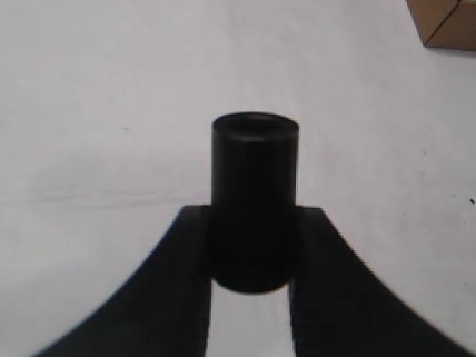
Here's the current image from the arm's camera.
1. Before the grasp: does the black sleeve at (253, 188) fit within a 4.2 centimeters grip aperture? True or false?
True.
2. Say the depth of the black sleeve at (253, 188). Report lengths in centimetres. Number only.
10.8
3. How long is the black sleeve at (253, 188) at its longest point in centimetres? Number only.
3.9
